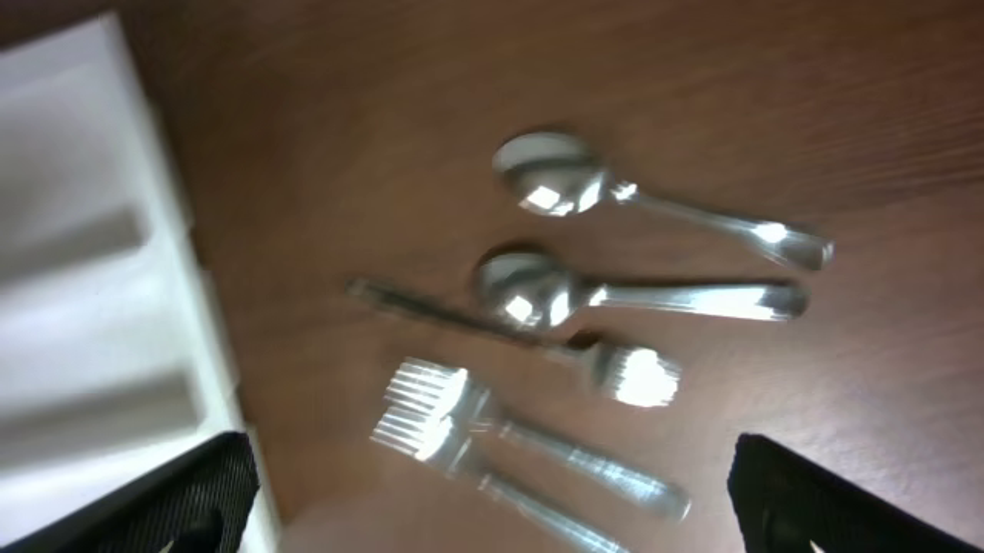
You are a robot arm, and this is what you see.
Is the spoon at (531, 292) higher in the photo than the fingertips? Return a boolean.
True.
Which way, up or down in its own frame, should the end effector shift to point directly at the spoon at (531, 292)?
Down.
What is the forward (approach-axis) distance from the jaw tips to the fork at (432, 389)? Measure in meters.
Roughly 0.18 meters.
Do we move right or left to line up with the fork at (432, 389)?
Left.
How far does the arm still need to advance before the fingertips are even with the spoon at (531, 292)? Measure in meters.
Roughly 0.19 meters.
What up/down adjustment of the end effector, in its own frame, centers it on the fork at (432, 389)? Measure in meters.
Down 0.12 meters.
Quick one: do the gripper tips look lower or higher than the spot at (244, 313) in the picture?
Lower.
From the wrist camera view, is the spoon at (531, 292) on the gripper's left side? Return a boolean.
False
